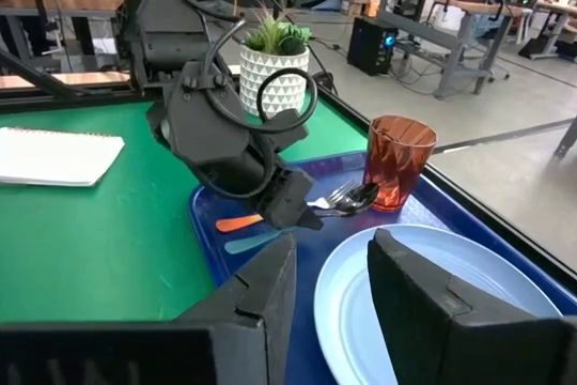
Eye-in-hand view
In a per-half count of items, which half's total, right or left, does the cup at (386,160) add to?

right

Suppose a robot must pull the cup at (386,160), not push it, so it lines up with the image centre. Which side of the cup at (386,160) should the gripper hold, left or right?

left

